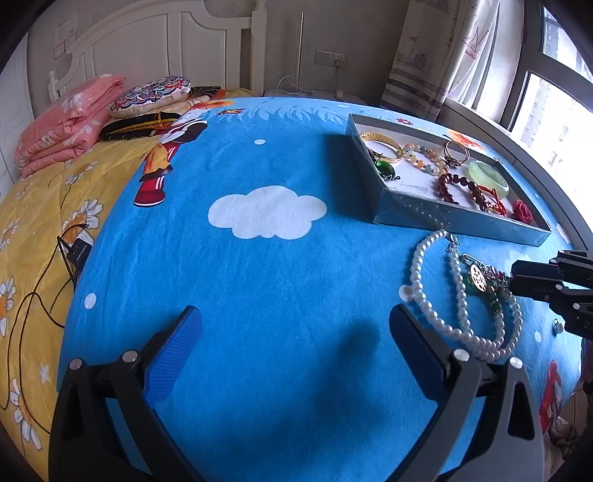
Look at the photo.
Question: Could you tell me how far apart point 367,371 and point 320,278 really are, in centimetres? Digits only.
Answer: 6.1

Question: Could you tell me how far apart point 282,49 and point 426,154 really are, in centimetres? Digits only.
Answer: 106.1

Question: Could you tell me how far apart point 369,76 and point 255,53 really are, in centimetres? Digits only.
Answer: 62.8

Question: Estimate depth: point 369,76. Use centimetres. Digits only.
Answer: 96.9

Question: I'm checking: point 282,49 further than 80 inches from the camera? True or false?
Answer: False

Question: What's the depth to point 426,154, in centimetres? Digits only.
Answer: 26.8

